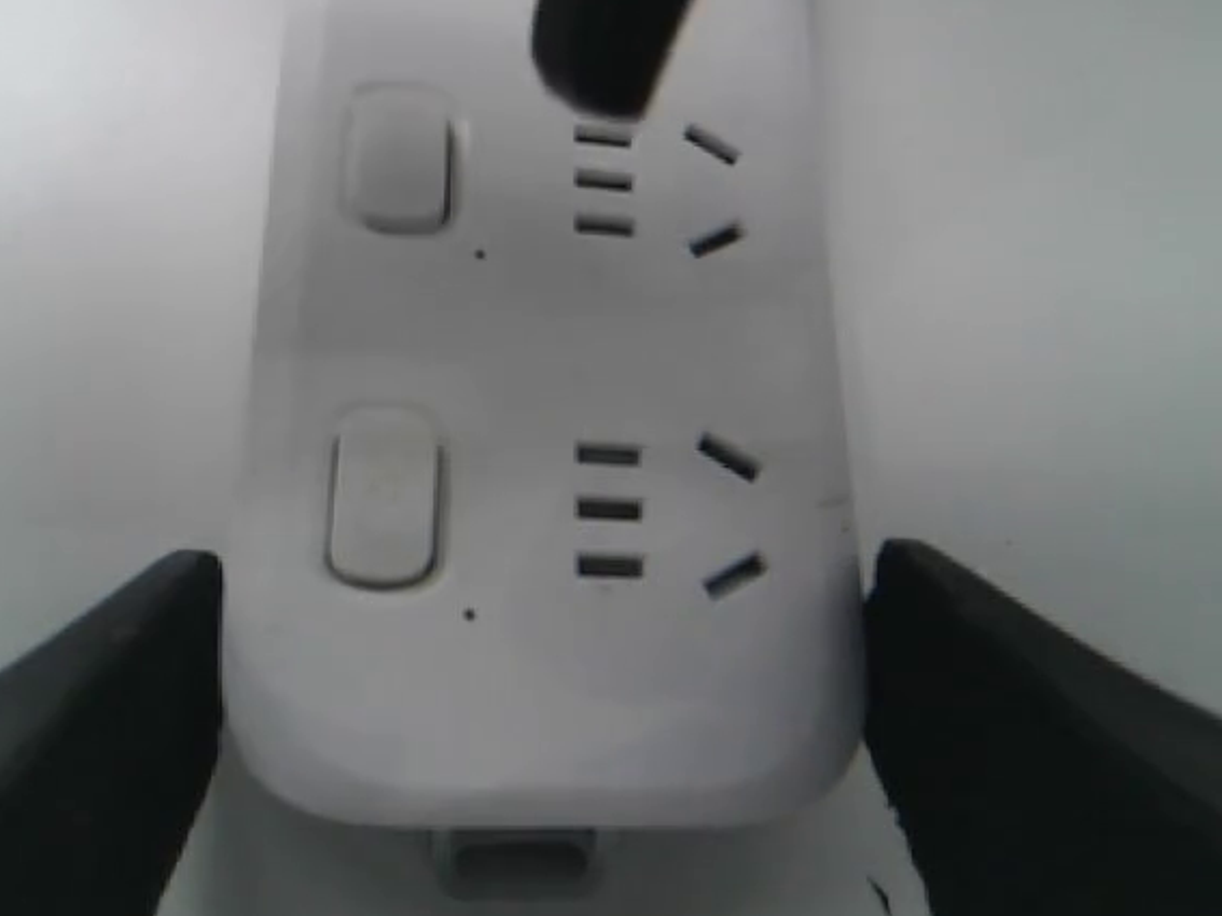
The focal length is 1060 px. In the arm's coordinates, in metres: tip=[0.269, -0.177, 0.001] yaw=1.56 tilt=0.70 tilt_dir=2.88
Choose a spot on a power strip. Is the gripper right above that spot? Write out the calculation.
Power strip: at (621, 636)
Where the gripper would land: (549, 665)
Gap right in the picture ≈ 0.006 m
Gap up in the picture ≈ 0.003 m
Picture right, in the arm's axes = (cos(yaw), sin(yaw)) = (cos(1.56), sin(1.56)) = (0.011, 1.000)
Picture up, in the arm's axes = (-sin(yaw), cos(yaw)) = (-1.000, 0.011)
Move = gap right * picture right + gap up * picture up = 0.006 * (0.011, 1.000) + 0.003 * (-1.000, 0.011) = (-0.003, 0.006) m
Goal = tip + move = (0.269, -0.177) + (-0.003, 0.006) = (0.266, -0.171) m
Distance to move = sqrt((-0.003)^2 + 0.006^2) = 0.007 m
Lined up (within 0.02 m)? 0.007 < 0.02, so yes
